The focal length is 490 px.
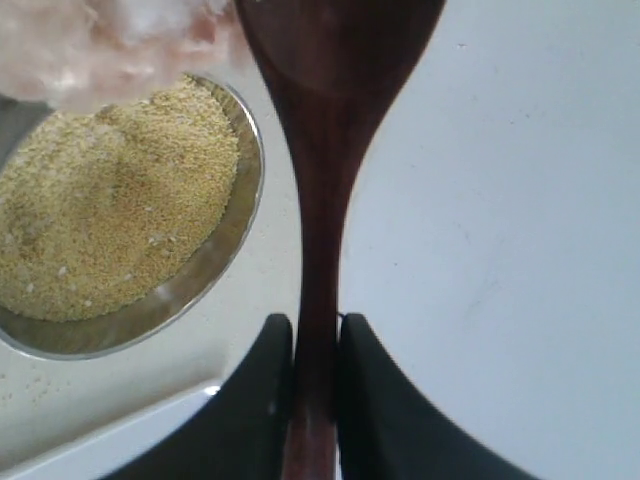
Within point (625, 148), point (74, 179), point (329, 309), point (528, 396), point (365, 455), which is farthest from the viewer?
point (528, 396)

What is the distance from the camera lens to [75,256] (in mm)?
223

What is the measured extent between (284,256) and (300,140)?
35.3 cm

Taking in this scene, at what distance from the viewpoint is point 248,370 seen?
89mm

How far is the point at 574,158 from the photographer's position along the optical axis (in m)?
0.369

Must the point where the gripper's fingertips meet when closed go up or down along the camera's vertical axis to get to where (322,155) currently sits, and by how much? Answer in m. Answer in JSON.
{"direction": "up", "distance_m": 0.044}

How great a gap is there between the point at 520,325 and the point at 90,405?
1.096 feet

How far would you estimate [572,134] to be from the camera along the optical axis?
367 millimetres

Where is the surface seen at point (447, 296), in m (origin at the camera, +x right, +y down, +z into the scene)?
(0.118, 0.071, 0.452)

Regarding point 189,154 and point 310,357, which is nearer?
point 310,357

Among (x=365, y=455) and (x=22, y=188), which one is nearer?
(x=365, y=455)

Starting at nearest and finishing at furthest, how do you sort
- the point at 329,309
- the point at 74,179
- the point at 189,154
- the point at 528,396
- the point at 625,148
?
the point at 329,309
the point at 74,179
the point at 189,154
the point at 625,148
the point at 528,396

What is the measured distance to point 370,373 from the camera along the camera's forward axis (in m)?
0.089

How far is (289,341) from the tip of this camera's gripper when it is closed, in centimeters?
2.1

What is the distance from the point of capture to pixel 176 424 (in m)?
0.429

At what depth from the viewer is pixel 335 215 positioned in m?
0.098

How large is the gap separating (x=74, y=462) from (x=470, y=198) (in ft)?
1.191

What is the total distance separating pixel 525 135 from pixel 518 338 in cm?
16.9

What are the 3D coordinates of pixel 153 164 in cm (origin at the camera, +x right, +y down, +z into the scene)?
(-7.9, -2.6, 23.7)

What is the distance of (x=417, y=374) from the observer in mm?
486

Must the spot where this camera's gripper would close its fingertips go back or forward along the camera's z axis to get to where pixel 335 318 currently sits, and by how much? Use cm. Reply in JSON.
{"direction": "back", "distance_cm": 1.9}

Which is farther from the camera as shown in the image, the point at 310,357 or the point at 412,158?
the point at 412,158

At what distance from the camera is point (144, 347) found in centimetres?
35.1

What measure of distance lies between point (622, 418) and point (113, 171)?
0.398m

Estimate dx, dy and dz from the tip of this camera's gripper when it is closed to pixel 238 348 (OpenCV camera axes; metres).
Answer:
(-0.073, 0.087, 0.332)

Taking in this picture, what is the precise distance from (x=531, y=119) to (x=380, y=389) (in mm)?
353

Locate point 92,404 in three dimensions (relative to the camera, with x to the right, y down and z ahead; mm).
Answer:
(-152, 125, 335)
